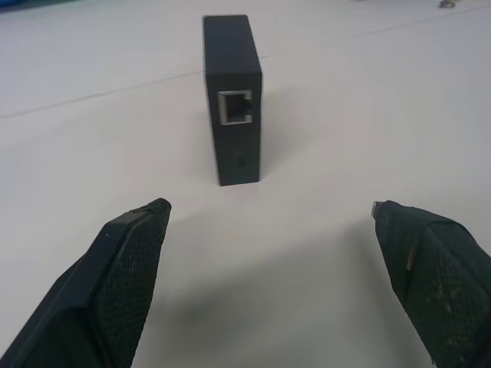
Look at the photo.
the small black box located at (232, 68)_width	1.9 centimeters
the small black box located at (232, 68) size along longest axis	7.4 centimeters
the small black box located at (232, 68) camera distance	10.4 centimeters
